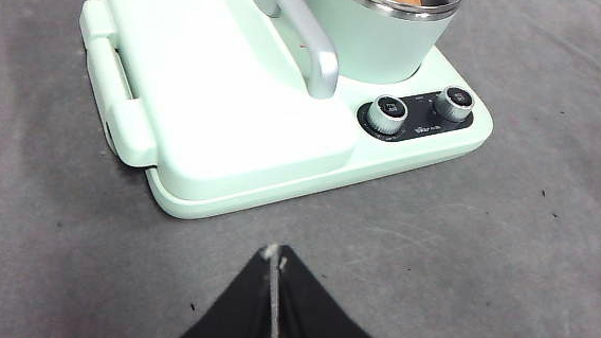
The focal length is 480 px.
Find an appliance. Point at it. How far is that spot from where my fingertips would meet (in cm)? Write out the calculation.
Where the fingertips would meet: at (278, 262), depth ≈ 12.3 cm
Appliance: at (253, 90), depth ≈ 38.8 cm
Forward = object depth − fingertip depth = 38.8 − 12.3 = 26.5 cm
Right of the fingertips ≈ -1.8 cm
Down from the fingertips ≈ -7.5 cm
Total distance = √(forward² + right² + down²) = √(26.5² + (-1.8)² + (-7.5)²) = 27.6 cm
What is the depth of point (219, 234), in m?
0.403
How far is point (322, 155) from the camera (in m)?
0.371
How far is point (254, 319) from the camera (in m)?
0.087
